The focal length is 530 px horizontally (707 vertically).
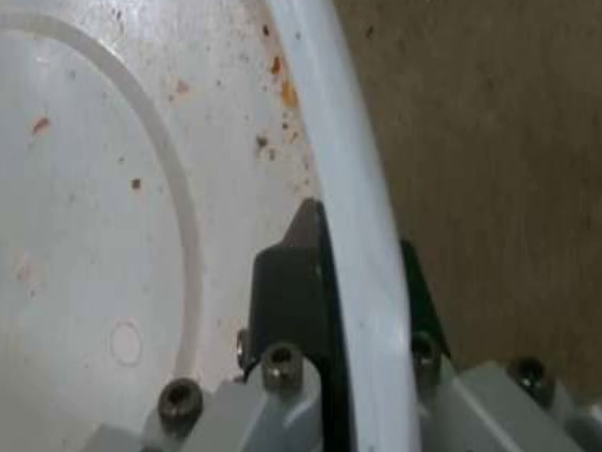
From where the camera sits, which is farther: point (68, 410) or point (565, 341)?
point (565, 341)

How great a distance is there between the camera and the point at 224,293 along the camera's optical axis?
0.171 meters

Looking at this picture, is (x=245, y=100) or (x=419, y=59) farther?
(x=419, y=59)

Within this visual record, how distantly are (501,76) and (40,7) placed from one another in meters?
0.639

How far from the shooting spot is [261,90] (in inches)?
6.41

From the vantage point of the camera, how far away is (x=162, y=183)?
0.552 feet

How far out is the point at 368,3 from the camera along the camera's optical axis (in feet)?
2.419

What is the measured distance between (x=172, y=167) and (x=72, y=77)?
0.039 meters

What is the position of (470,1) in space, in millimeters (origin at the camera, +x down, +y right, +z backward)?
(-223, 224, -689)

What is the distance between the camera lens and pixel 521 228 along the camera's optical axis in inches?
28.19

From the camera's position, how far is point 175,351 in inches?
6.82

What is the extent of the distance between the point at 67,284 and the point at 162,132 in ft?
0.167

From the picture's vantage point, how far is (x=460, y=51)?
70.4 centimetres

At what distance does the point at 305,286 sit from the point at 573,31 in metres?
0.663

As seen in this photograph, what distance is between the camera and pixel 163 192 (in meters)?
0.168

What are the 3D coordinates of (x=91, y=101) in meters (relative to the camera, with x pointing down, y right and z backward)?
(-0.030, -0.068, -0.166)
